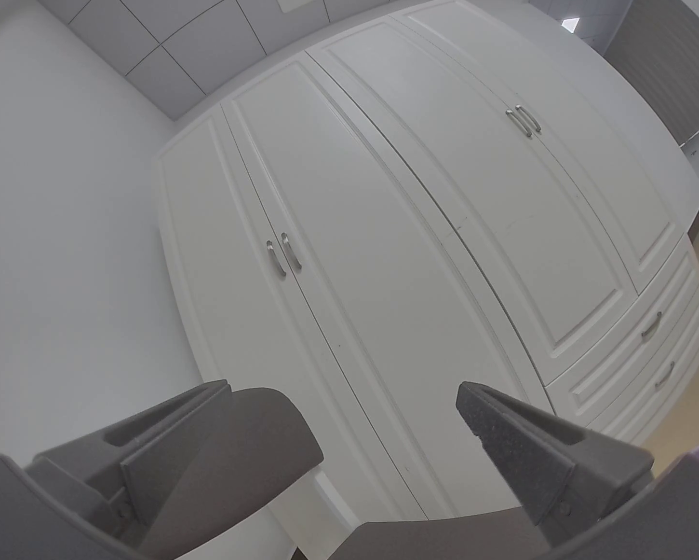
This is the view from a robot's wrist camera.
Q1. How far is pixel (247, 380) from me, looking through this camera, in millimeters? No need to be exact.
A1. 602

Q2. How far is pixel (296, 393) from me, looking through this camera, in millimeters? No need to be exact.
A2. 577

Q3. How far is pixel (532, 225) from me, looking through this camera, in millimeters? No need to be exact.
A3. 529

